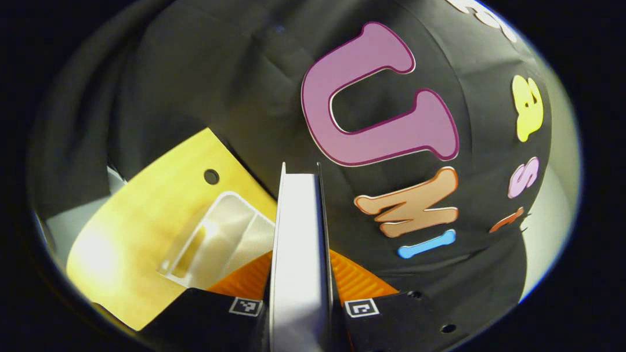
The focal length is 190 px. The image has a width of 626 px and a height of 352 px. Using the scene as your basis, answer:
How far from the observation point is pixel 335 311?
6.8 centimetres

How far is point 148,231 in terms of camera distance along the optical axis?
263 millimetres

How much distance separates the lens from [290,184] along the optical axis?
165 millimetres

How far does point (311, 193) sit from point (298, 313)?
0.351 ft

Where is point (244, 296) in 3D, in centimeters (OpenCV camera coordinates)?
(-3.4, 7.2, 7.3)

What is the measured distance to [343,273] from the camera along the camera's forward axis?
0.102 metres

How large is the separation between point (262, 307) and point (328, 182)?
401mm

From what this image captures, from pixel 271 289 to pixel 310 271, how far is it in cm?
2.8

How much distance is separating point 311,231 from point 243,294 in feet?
0.226

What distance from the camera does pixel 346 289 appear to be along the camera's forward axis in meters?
0.085

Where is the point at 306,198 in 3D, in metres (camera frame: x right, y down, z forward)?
(-0.005, 0.021, 0.153)

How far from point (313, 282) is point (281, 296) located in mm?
21

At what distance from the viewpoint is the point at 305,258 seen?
4.29 inches

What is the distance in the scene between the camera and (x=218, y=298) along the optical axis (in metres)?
0.062

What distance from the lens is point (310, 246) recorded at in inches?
4.60

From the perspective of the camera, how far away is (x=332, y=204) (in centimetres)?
49.2

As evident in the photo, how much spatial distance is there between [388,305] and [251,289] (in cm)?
7.3

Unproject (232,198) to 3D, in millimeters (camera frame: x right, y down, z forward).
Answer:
(-158, 50, 341)
